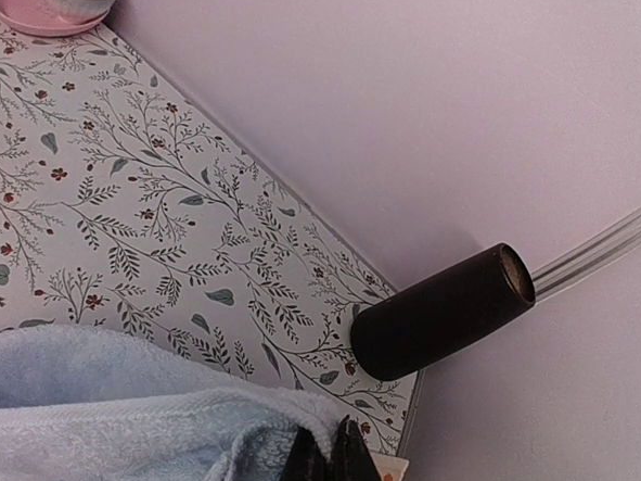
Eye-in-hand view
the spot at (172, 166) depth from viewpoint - 409 mm
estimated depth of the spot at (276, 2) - 387 mm
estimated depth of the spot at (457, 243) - 491 mm
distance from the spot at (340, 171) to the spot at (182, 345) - 303 mm
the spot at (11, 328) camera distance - 220 mm
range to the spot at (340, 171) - 494 mm
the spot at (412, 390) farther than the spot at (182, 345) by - 147 mm
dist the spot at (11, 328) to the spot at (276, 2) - 442 mm
